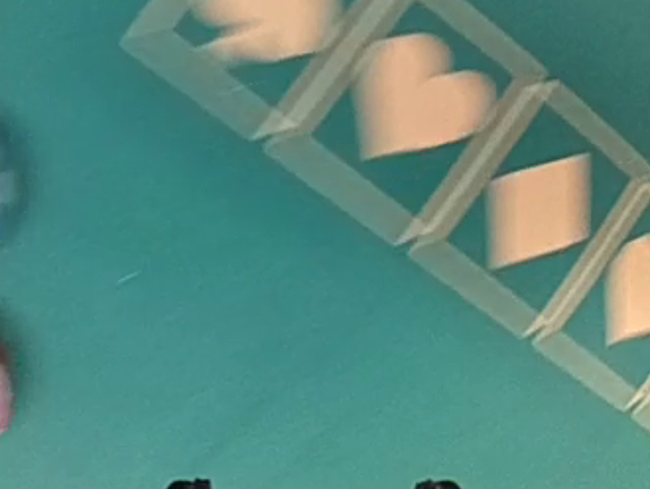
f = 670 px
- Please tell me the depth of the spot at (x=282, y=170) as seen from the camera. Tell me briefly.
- Somewhere near 6.6 inches.
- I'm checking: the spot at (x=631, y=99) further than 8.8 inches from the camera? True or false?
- False.
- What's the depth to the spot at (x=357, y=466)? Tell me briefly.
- 7.3 inches from the camera.
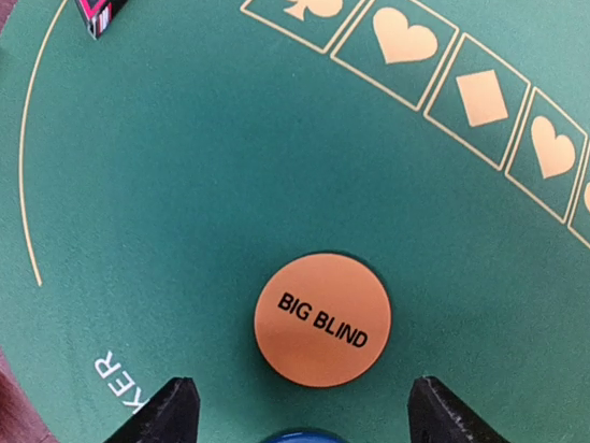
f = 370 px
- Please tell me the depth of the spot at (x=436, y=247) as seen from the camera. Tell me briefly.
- Somewhere near 5.3 inches.
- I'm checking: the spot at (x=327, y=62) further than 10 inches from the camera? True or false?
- False.
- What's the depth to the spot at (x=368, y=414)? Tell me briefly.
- 5.0 inches from the camera.
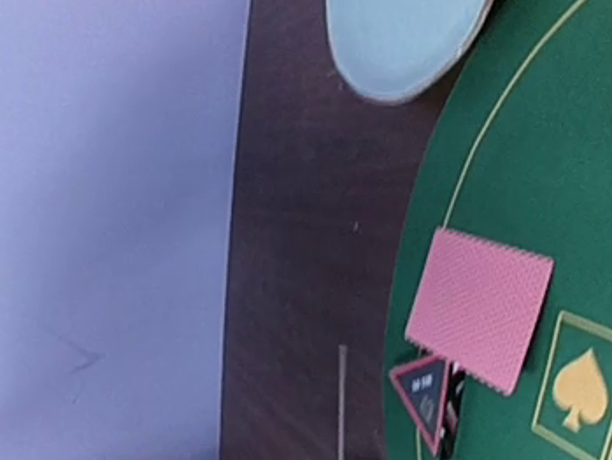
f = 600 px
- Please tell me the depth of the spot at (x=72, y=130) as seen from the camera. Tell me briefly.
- Somewhere near 24.7 inches.
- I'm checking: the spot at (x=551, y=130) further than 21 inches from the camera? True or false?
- False.
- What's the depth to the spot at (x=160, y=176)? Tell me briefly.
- 26.4 inches from the camera.
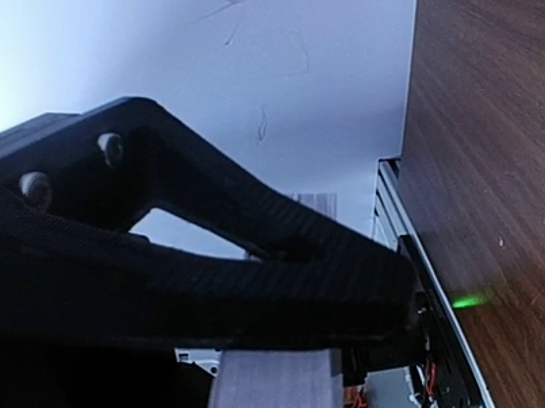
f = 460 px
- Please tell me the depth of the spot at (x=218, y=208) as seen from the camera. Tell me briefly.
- Somewhere near 3.5 inches.
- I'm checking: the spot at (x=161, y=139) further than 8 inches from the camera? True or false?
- False.
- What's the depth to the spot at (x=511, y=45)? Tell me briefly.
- 8.7 inches from the camera.
